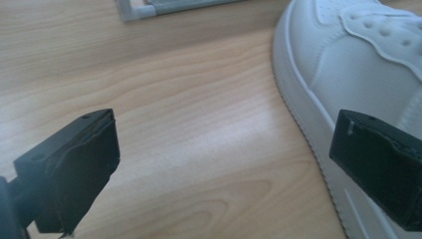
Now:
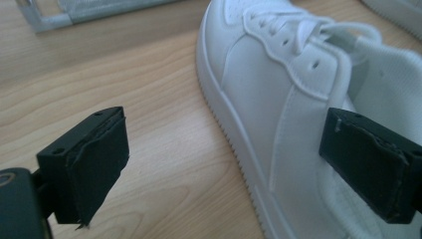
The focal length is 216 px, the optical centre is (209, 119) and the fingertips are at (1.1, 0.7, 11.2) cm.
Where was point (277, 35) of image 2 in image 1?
[393, 36]
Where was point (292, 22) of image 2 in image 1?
[411, 23]
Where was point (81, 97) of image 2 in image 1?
[165, 84]
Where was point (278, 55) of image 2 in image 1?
[396, 56]
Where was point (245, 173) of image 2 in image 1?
[327, 176]
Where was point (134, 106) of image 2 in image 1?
[215, 97]
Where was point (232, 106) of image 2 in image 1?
[323, 106]
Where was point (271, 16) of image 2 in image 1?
[378, 17]
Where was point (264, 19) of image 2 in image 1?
[370, 20]
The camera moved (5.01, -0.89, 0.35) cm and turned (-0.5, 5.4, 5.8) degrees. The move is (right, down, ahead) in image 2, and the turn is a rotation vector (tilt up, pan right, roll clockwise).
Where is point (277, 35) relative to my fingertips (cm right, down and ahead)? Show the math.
In image 1: (393, 36)
Lens distortion: small
With the camera's turn undone = (393, 36) rotated by (0.5, -5.4, -5.8) degrees = (352, 24)
Shift in x = 352 - 277 = 75 px
Pixels from centre = 352 - 209 = 143 px
Depth = (focal length * move right - pixels from centre * move ahead) / shift = (216 * 5.01 - 143 * 0.35) / 75 = (1082.16 - 50.05) / 75 = 1032.11 / 75 = 13.8 cm
Right of the camera = (x - centre x) * depth / focal length = (277 - 209) * 13.8 / 216 = 4.3 cm
Down from the camera = (y - centre y) * depth / focal length = (35 - 119) * 13.8 / 216 = -5.4 cm
Offset = (right, down, depth) - fingertips = (4.3, -5.4, 13.8) - (1.1, 0.7, 11.2) = (3.2, -6.1, 2.6) cm
Between the fingers? no
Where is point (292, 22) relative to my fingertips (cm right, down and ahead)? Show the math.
In image 1: (411, 23)
Lens distortion: small
With the camera's turn undone = (411, 23) rotated by (0.5, -5.4, -5.8) degrees = (367, 11)
Shift in x = 367 - 292 = 75 px
Pixels from centre = 367 - 209 = 158 px
Depth = (focal length * move right - pixels from centre * move ahead) / shift = (216 * 5.01 - 158 * 0.35) / 75 = (1082.16 - 55.3) / 75 = 1026.86 / 75 = 13.7 cm
Right of the camera = (x - centre x) * depth / focal length = (292 - 209) * 13.7 / 216 = 5.3 cm
Down from the camera = (y - centre y) * depth / focal length = (22 - 119) * 13.7 / 216 = -6.2 cm
Offset = (right, down, depth) - fingertips = (5.3, -6.2, 13.7) - (1.1, 0.7, 11.2) = (4.2, -6.9, 2.5) cm
Between the fingers? no
